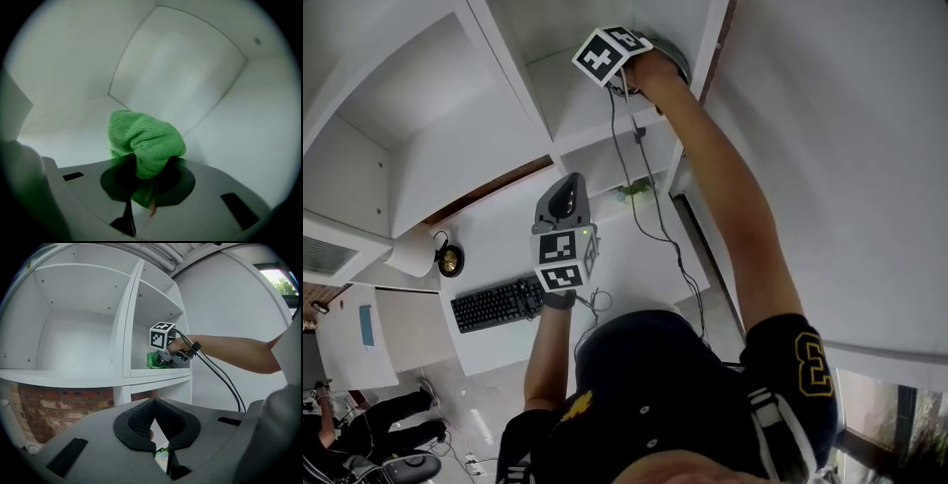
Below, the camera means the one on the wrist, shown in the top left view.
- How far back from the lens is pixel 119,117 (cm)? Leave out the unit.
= 7.8
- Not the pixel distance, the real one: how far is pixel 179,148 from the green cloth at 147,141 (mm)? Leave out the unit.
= 40
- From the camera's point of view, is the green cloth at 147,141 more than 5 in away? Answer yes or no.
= No
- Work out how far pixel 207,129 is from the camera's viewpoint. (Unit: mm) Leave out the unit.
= 115
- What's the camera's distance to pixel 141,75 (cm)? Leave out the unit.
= 16.0
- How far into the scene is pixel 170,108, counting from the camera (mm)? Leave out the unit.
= 172
